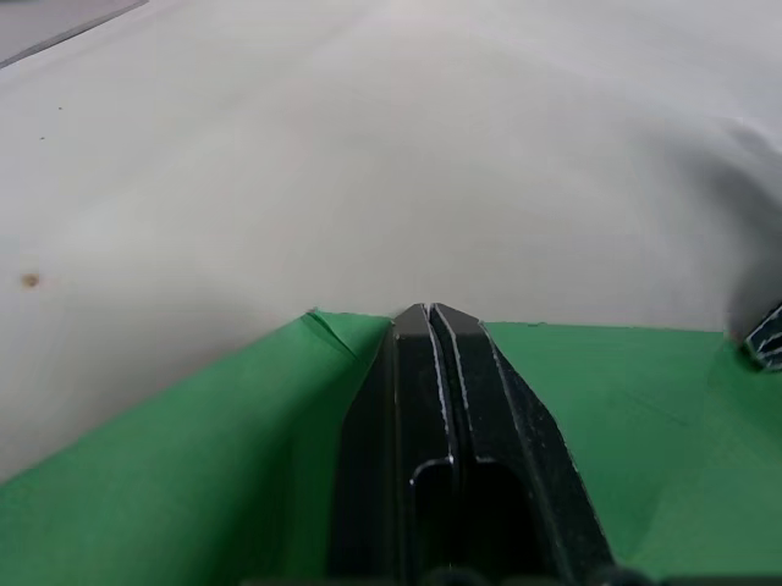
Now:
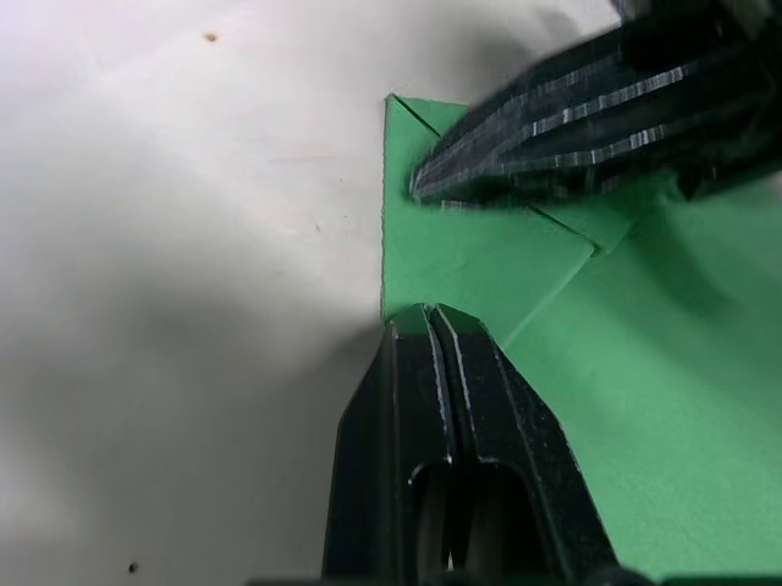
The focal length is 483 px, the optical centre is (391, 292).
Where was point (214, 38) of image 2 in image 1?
[35, 282]
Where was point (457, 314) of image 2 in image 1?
on the gripper
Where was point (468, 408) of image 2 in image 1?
on the gripper
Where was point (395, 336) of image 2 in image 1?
on the gripper
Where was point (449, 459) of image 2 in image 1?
on the gripper
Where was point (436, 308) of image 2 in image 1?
on the gripper
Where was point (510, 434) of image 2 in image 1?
on the gripper
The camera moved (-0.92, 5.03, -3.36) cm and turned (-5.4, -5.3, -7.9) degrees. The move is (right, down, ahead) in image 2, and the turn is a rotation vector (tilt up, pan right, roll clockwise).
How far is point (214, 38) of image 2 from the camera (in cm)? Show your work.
Match in image 1: (35, 282)
Lens distortion: small
Corrected for the turn = (35, 282) rotated by (5.4, 5.3, 7.9) degrees = (104, 195)
Disparity in y = 195 - 38 = 157 px
Pixels from centre = 195 - 292 = -97 px
Depth = (focal length * move down - pixels from centre * move ahead) / disparity = (483 * 5.03 - (-97) * (-3.36)) / 157 = (2429.49 - 325.92) / 157 = 2103.57 / 157 = 13.4 cm
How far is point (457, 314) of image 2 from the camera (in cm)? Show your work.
Match in image 1: it moves with the camera, so can't triangulate
Depth by eye ~ 9.1 cm
